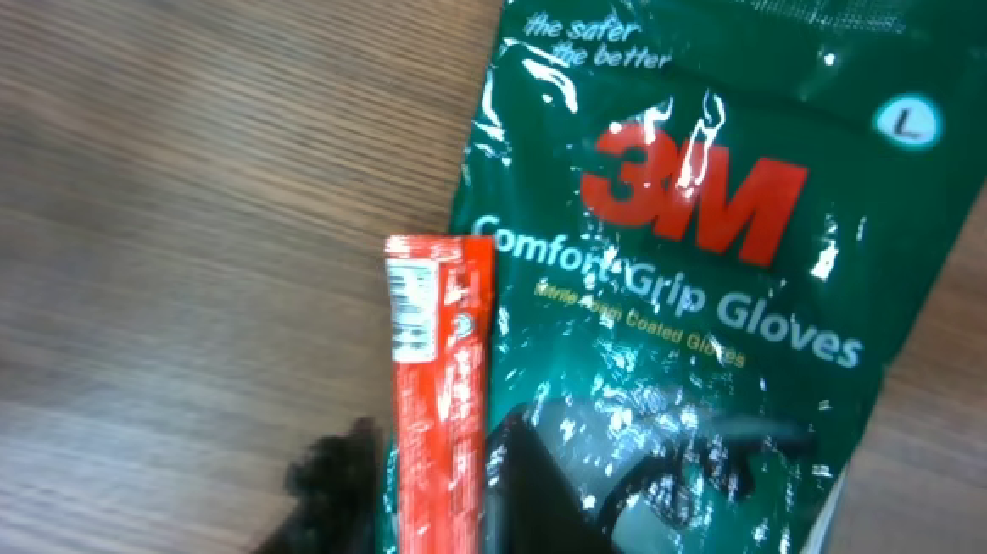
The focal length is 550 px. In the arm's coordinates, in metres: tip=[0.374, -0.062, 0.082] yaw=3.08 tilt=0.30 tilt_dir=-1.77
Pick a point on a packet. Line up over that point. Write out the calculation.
Packet: at (724, 156)
Going straight down, the gripper lands at: (433, 321)
Gap right in the picture: about 0.086 m
Gap up in the picture: about 0.050 m
Picture right, in the arm's axes = (cos(yaw), sin(yaw)) = (cos(3.08), sin(3.08)) = (-0.998, 0.062)
Picture up, in the arm's axes = (-sin(yaw), cos(yaw)) = (-0.062, -0.998)
Move = gap right * picture right + gap up * picture up = 0.086 * (-0.998, 0.062) + 0.050 * (-0.062, -0.998) = (-0.089, -0.045) m
New position = tip + move = (0.374, -0.062) + (-0.089, -0.045) = (0.285, -0.107) m
Length of the move = sqrt((-0.089)^2 + (-0.045)^2) = 0.100 m
Already lined up (within 0.02 m)? 0.100 >= 0.02, so no
